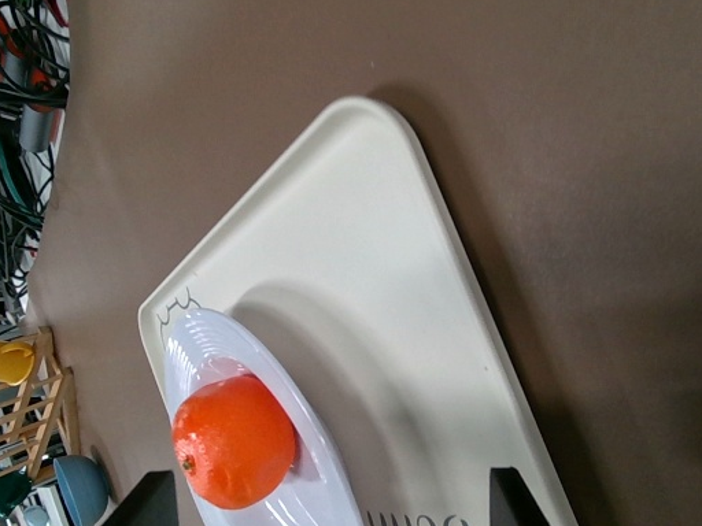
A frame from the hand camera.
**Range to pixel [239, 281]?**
13.1 inches.

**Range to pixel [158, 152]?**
15.5 inches.

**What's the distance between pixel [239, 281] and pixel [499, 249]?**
7.6 inches.

